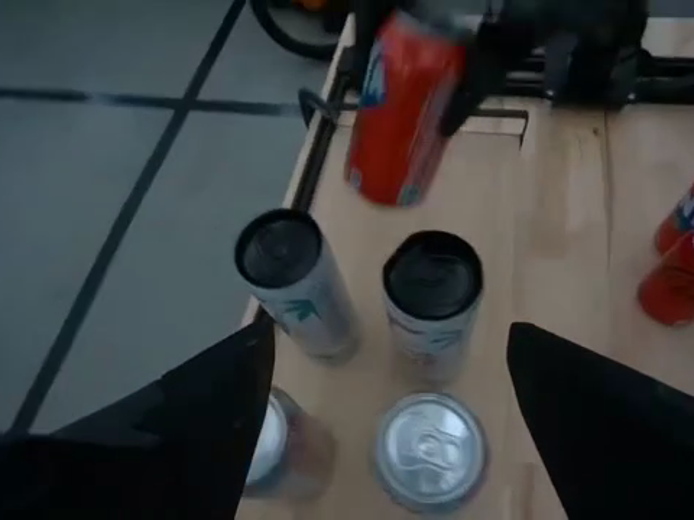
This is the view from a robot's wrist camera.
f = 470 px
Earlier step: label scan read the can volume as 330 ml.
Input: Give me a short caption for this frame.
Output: Drink cans on a wooden surface
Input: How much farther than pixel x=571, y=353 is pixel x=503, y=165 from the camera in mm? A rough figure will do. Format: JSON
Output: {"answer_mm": 382}
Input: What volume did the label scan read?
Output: 330 ml
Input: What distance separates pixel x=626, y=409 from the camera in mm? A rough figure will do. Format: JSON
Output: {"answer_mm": 67}
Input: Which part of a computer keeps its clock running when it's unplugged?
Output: The CMOS battery
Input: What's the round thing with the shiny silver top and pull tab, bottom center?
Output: A drink can
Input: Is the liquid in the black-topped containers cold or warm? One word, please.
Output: Unknown
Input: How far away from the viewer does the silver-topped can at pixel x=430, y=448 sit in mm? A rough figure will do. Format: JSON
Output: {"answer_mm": 239}
